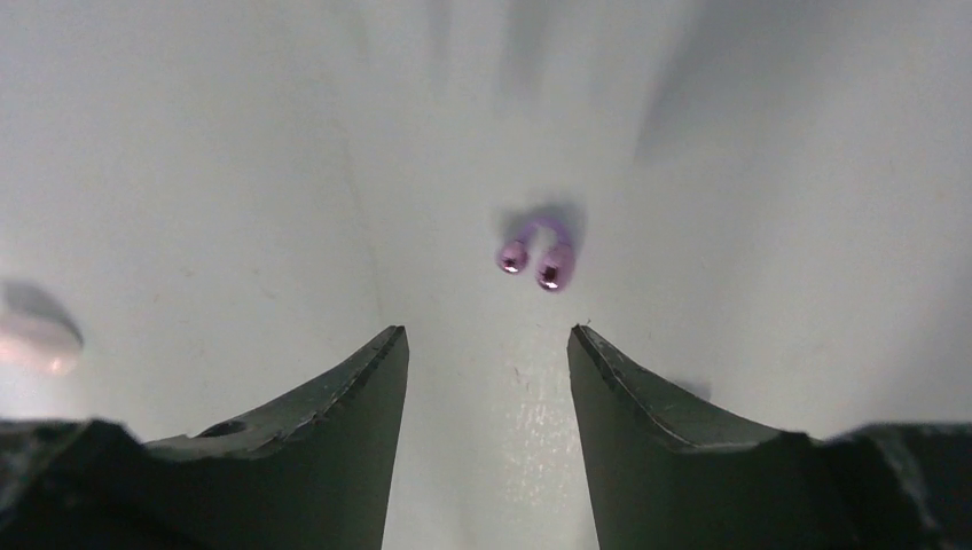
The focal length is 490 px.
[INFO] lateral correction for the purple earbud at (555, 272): 1.1 inches right.
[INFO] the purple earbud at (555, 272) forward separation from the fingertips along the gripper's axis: 1.8 inches.
